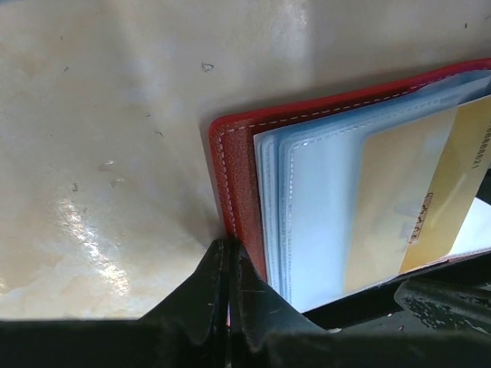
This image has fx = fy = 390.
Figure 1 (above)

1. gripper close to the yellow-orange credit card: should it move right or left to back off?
Left
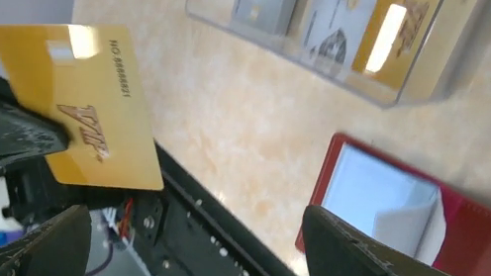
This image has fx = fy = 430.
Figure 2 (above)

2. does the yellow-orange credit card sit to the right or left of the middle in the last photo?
Left
